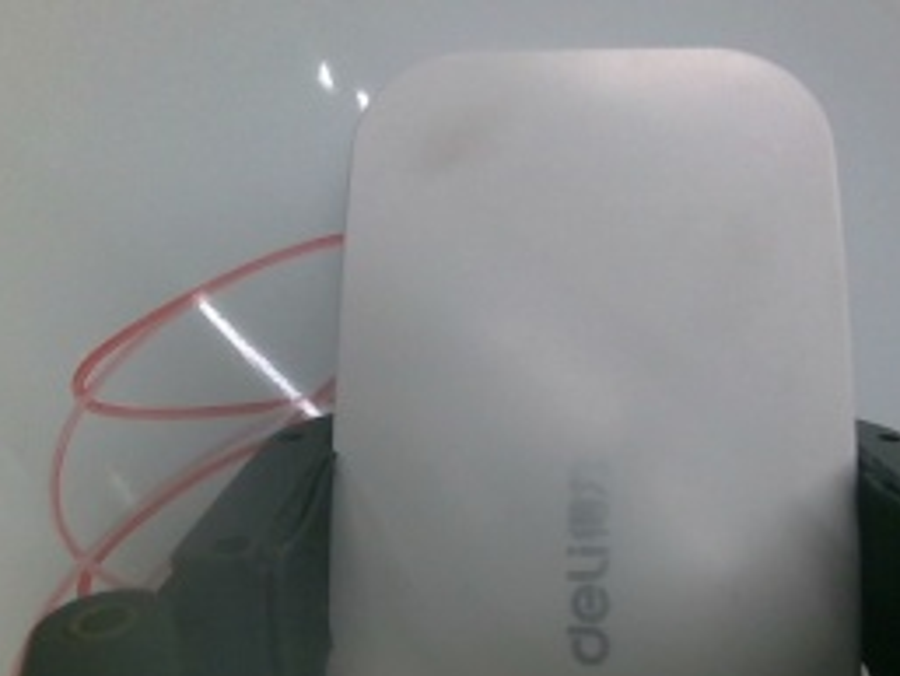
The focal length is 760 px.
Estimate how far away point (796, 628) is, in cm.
8.2
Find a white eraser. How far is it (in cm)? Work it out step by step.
Position in the image: (597, 674)
Opposite edges: (337, 444), (852, 444)
Size in the image = 852 - 337 = 515 px
Real size: about 5.8 cm
Distance from the camera = focal length * real size / size in the image = 760 * 5.8 / 515 = 8.6 cm
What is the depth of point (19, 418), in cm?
12.0
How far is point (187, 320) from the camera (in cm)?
12.1
